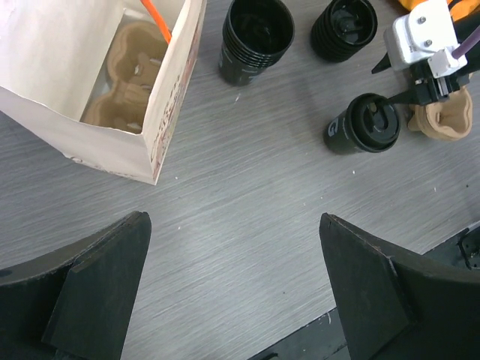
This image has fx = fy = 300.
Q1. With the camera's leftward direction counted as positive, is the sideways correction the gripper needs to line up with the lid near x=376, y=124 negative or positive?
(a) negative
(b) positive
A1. a

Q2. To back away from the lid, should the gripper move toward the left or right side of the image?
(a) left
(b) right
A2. a

